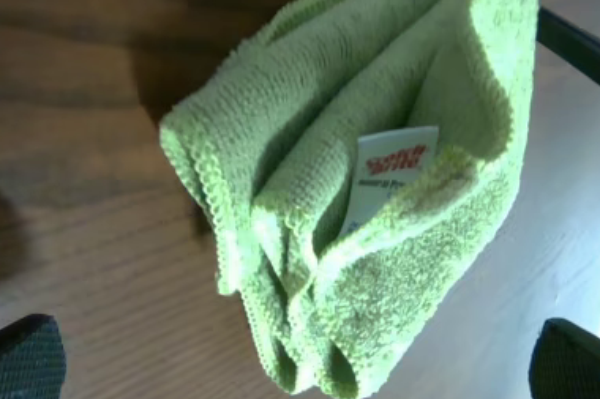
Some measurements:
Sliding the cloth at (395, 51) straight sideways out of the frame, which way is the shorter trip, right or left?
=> right
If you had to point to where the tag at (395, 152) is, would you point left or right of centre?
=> right
